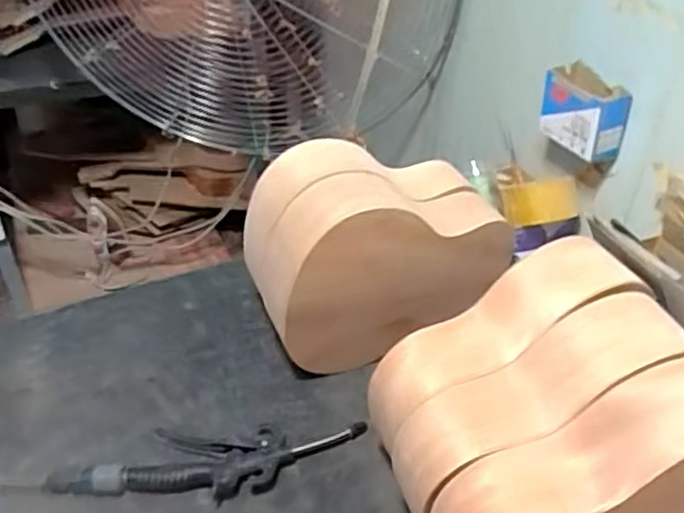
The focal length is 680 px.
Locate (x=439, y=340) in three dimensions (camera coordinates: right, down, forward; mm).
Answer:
(92, 79, 628)

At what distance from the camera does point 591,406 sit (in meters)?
0.543

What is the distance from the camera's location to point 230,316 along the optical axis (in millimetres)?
903

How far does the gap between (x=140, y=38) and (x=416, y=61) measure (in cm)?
49.9

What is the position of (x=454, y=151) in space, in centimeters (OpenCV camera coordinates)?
(22.1, -20.5, 131.6)

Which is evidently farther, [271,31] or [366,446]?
[271,31]

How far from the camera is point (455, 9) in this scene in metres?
1.119

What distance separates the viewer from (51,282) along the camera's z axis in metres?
1.958

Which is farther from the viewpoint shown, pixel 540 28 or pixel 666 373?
pixel 540 28

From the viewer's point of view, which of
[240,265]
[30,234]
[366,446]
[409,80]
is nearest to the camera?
[366,446]

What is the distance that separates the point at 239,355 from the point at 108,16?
903 mm

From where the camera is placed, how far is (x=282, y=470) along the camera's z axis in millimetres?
715

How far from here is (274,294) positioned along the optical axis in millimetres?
719

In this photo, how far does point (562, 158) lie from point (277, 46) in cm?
51.9

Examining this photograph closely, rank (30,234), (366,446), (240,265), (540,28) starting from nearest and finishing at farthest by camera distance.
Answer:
(366,446), (240,265), (540,28), (30,234)

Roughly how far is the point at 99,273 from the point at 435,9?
1.212 meters

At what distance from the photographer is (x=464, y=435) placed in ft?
1.828

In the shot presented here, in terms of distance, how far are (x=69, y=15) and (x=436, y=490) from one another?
128.5cm

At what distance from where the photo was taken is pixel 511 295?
2.125 ft

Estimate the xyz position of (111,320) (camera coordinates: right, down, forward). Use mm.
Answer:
(-291, 82, 875)

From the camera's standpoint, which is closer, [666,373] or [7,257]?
[666,373]

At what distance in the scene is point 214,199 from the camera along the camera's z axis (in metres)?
2.007

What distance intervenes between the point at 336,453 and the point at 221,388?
0.162 meters
